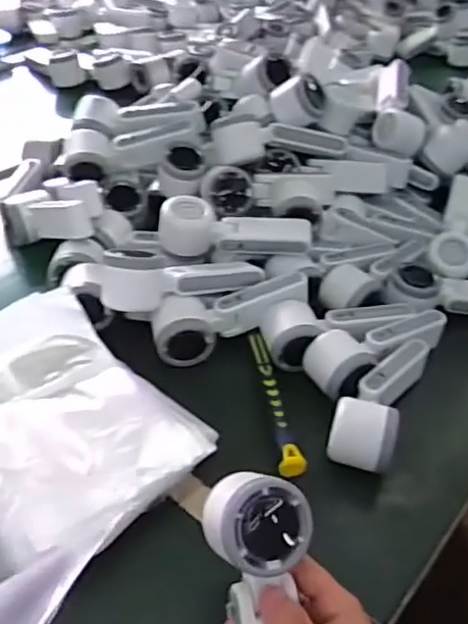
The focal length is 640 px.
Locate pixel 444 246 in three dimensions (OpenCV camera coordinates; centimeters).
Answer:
(25.6, -8.0, 75.6)

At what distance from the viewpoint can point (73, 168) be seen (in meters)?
0.79

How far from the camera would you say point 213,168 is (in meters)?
0.77

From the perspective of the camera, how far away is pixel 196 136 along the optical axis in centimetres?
79.9

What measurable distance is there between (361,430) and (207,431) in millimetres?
133

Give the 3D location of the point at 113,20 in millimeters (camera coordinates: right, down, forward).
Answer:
(-258, -627, 1372)

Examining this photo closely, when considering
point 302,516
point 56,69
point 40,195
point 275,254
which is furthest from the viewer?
point 56,69

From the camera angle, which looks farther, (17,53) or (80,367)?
(17,53)

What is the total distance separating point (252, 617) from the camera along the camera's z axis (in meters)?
0.40

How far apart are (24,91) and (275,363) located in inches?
51.43

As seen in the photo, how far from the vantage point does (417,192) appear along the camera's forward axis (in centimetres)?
86.9

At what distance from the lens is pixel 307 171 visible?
2.618ft

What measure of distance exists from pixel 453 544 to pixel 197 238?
0.44 m

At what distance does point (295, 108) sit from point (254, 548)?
54.8 centimetres

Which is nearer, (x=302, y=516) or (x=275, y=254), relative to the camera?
(x=302, y=516)

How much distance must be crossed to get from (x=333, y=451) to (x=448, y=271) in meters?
0.31

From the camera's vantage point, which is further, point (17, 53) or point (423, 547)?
point (17, 53)

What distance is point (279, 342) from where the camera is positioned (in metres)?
0.63

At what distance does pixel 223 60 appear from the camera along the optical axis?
0.89m

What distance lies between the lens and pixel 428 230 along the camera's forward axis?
2.523 ft

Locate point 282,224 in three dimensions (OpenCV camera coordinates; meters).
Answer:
(0.056, -0.099, 0.717)

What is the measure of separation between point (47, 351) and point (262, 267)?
10.20 inches

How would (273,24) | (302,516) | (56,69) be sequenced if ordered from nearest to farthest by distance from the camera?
(302,516), (56,69), (273,24)
